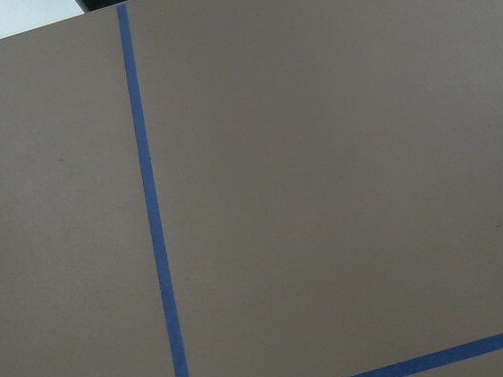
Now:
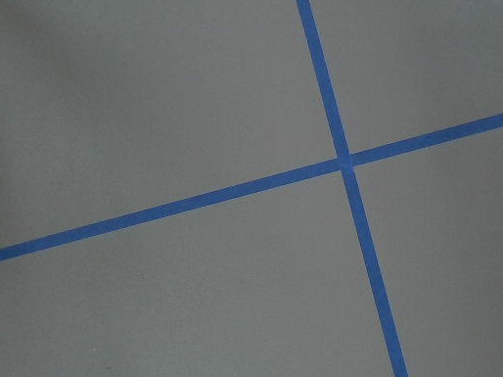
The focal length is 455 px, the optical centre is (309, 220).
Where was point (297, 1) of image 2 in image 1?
[157, 256]
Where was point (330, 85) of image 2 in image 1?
[181, 342]
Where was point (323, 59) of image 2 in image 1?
[176, 315]
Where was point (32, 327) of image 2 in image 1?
out of view
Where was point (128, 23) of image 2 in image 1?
out of view
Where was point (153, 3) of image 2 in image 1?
[21, 255]
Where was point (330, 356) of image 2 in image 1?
out of view
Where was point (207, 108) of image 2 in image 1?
[57, 365]
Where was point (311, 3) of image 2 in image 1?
[170, 258]
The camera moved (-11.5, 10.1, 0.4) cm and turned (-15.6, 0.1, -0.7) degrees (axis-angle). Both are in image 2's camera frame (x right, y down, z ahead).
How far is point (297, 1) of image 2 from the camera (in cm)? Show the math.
Match in image 1: (157, 256)
Lens distortion: small
Corrected for the turn = (157, 256) rotated by (15.6, -0.1, 0.7) degrees = (154, 129)
Disparity in x = 154 - 297 = -143 px
Pixels from centre = 154 - 309 = -155 px
Depth = (focal length * move right - pixels from centre * move ahead) / disparity = (455 * (-11.5) - (-155) * 0.4) / (-143) = (-5232.5 - (-62)) / (-143) = -5170.5 / (-143) = 36.2 cm
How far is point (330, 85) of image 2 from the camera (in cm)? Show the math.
Match in image 1: (181, 342)
Lens distortion: small
Corrected for the turn = (181, 342) rotated by (15.6, -0.1, 0.7) degrees = (184, 214)
Disparity in x = 184 - 330 = -146 px
Pixels from centre = 184 - 309 = -125 px
Depth = (focal length * move right - pixels from centre * move ahead) / disparity = (455 * (-11.5) - (-125) * 0.4) / (-146) = (-5232.5 - (-50)) / (-146) = -5182.5 / (-146) = 35.5 cm
